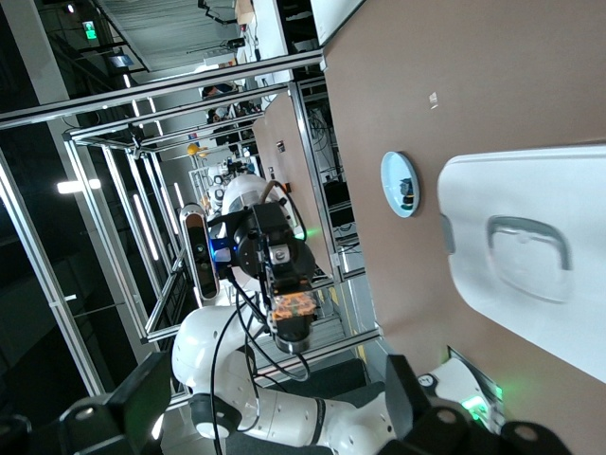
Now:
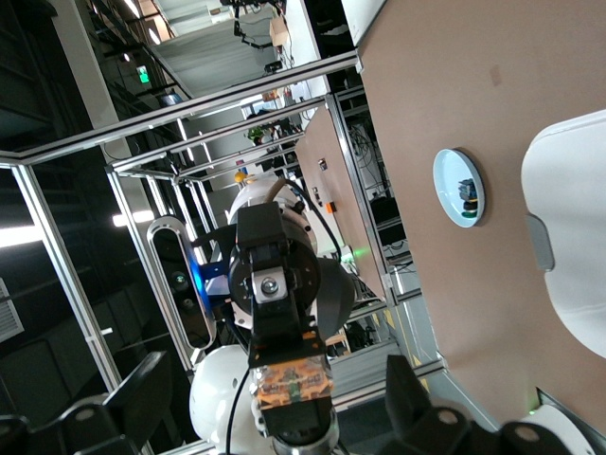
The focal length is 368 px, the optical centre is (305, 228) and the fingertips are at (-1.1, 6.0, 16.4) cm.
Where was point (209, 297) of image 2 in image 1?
[216, 263]
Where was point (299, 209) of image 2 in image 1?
[283, 203]
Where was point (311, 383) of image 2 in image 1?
[304, 306]
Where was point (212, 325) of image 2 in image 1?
[218, 282]
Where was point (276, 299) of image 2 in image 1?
[283, 262]
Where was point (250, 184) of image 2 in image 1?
[237, 178]
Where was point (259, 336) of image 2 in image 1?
[278, 280]
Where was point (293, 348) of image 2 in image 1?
[295, 288]
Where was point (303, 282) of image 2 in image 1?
[293, 254]
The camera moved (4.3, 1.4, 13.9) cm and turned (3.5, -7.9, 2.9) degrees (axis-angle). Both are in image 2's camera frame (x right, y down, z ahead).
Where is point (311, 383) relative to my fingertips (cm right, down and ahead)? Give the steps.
Match in image 1: (304, 306)
Lens distortion: small
Corrected for the turn = (304, 306) rotated by (-3.5, 7.9, -2.9) degrees = (360, 329)
Shift in y = 329 - 383 = -54 px
Pixels from centre = 329 - 228 = 101 px
Depth = (focal length * move down - pixels from centre * move ahead) / shift = (368 * 1.4 - 101 * 13.9) / (-54) = (515.2 - 1403.9) / (-54) = -888.7 / (-54) = 16.5 cm
Right of the camera = (x - centre x) * depth / focal length = (311 - 305) * 16.5 / 368 = 0.3 cm
Down from the camera = (y - centre y) * depth / focal length = (383 - 228) * 16.5 / 368 = 6.9 cm
From the fingertips = (right, down, depth) - fingertips = (0.3, 6.9, 16.5) - (-1.1, 6.0, 16.4) = (1.4, 0.9, 0.1) cm
Would closing now pinch that exact spot? yes
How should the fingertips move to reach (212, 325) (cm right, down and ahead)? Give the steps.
Match in image 1: (218, 282)
Lens distortion: small
Corrected for the turn = (218, 282) rotated by (-3.5, 7.9, -2.9) degrees = (273, 307)
Shift in x = 273 - 212 = 61 px
Pixels from centre = 273 - 305 = -32 px
Depth = (focal length * move right - pixels from centre * move ahead) / shift = (368 * 4.3 - (-32) * 13.9) / 61 = (1582.4 - (-444.8)) / 61 = 2027.2 / 61 = 33.2 cm
Right of the camera = (x - centre x) * depth / focal length = (212 - 305) * 33.2 / 368 = -8.4 cm
Down from the camera = (y - centre y) * depth / focal length = (325 - 228) * 33.2 / 368 = 8.8 cm
From the fingertips = (right, down, depth) - fingertips = (-8.4, 8.8, 33.2) - (-1.1, 6.0, 16.4) = (-7.3, 2.8, 16.8) cm
Would closing now pinch that exact spot? no
